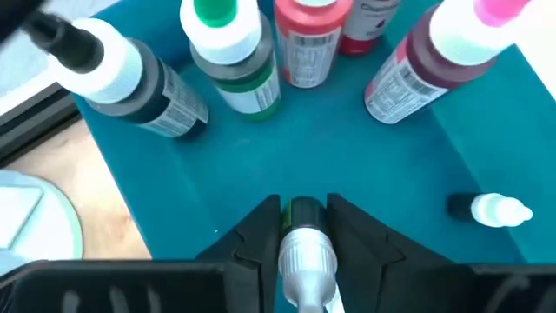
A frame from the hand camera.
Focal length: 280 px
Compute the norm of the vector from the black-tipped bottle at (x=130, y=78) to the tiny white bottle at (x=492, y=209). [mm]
179
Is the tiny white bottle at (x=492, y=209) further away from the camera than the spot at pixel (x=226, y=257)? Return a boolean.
True
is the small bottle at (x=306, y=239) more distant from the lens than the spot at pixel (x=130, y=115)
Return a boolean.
False
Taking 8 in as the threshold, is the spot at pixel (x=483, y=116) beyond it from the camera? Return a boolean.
False
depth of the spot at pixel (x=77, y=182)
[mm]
194
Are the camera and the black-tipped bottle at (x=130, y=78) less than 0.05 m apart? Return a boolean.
False
